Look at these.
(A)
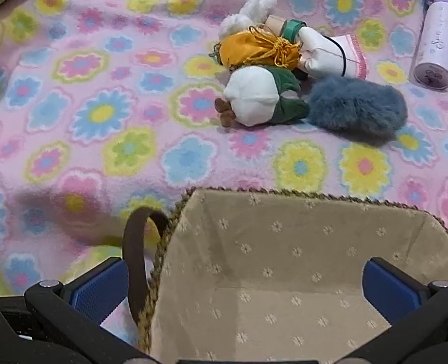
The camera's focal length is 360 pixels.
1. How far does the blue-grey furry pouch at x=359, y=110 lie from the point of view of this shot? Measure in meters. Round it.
0.33
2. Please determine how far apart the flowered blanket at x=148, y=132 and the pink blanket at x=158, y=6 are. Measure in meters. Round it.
0.29
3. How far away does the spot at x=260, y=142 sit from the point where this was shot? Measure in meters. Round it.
0.33
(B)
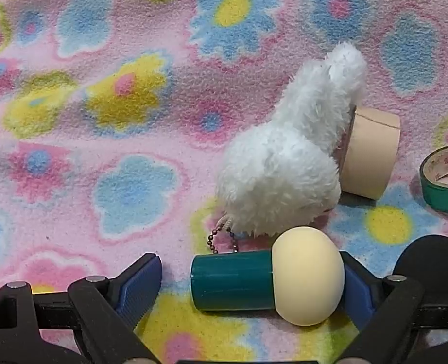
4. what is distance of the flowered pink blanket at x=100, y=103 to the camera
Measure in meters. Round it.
0.22
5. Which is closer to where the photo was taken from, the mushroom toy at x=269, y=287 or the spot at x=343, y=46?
mushroom toy at x=269, y=287
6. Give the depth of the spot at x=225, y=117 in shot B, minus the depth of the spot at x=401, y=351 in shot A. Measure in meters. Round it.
0.16
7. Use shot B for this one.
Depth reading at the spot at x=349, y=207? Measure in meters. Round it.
0.19
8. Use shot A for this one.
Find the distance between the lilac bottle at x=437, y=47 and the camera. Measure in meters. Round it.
0.44
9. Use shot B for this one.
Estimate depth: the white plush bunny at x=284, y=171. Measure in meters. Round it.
0.14
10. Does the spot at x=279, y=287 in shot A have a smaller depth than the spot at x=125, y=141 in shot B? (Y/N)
N.
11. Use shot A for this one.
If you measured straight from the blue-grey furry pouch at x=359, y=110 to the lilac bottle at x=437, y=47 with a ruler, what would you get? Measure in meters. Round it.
0.25
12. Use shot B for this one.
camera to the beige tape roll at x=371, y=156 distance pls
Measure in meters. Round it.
0.17
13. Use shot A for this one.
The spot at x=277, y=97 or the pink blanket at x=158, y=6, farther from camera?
pink blanket at x=158, y=6
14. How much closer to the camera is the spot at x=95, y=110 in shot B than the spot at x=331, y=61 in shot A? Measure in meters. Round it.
0.16
